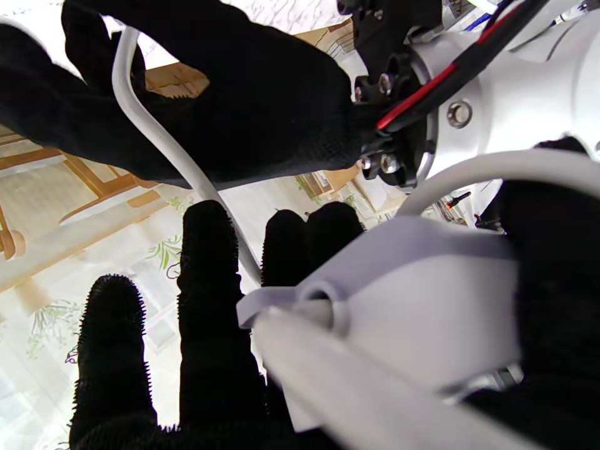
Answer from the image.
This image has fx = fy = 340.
How far is the surface at 2,197 from where the picture was taken in inches? Round it. Answer: 22 inches
I'd like the distance from the camera to the surface at 161,69. Give it in inches. Round it. Answer: 36 inches
What is the depth value of the surface at 138,212 in inches? Round it. Answer: 26 inches
Give the depth of the surface at 357,185 relative to the camera. Give it in inches. Round it. Answer: 43 inches
the depth at the surface at 155,204 in inches? Round it. Answer: 27 inches
Find the distance between the surface at 172,376 and the camera. Give it in inches. Round it. Answer: 23 inches
